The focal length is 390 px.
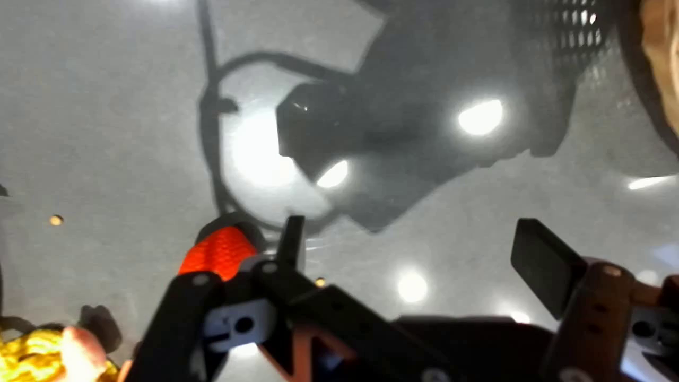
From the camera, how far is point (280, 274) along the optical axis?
0.368ft

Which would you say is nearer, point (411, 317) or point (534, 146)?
point (534, 146)

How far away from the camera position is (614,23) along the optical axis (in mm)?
213

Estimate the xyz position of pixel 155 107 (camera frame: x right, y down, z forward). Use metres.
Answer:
(-0.103, -0.047, 0.217)

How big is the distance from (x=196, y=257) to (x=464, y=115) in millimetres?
172

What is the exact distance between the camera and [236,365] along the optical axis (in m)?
0.28

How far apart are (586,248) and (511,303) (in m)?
0.06

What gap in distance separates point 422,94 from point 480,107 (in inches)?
1.38

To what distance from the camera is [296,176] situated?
233mm

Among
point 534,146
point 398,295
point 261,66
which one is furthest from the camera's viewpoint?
point 398,295

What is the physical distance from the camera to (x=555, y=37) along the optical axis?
21.4 cm

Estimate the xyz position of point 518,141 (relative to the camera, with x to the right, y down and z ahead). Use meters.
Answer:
(0.106, -0.030, 0.232)

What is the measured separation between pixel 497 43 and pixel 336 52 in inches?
3.49

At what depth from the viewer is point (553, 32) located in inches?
8.39

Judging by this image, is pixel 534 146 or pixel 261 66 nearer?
pixel 261 66

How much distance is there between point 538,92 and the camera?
0.733ft

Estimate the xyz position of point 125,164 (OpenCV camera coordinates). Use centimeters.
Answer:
(-12.4, -1.6, 22.6)

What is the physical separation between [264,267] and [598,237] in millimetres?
239

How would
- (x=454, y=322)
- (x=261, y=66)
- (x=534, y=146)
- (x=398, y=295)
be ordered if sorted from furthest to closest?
(x=398, y=295)
(x=534, y=146)
(x=261, y=66)
(x=454, y=322)

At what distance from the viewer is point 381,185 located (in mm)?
237

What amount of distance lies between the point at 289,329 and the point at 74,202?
0.659ft

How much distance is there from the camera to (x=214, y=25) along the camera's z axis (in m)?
0.20
